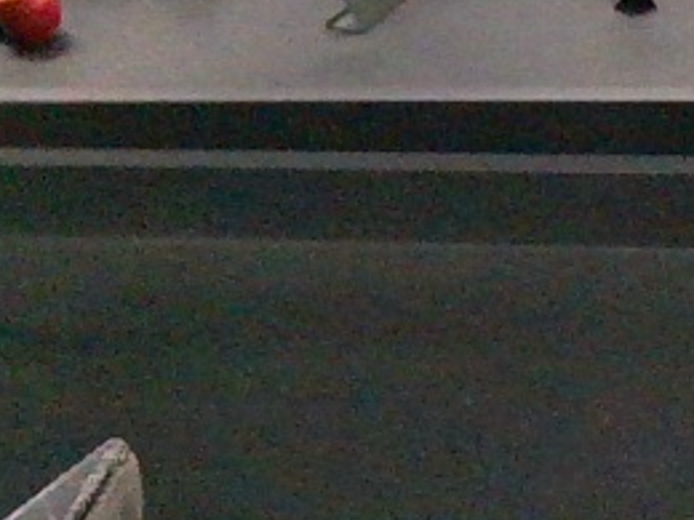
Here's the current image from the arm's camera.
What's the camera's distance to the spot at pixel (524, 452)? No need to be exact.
Around 25 inches.
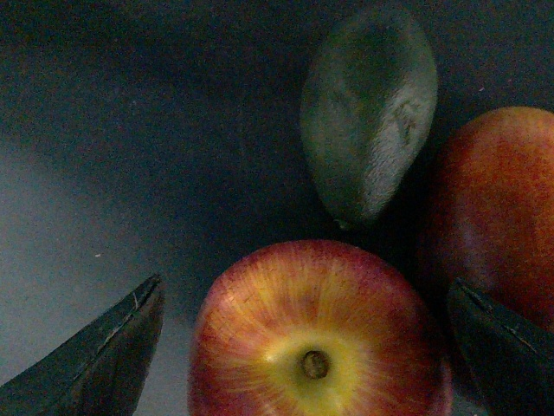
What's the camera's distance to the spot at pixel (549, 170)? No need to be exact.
Around 5 inches.
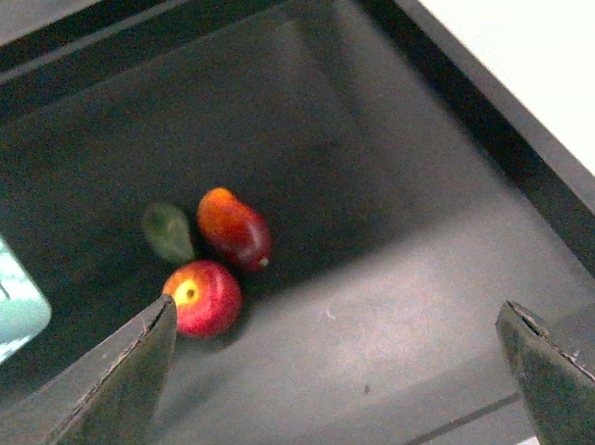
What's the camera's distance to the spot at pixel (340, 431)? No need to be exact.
Around 14 inches.
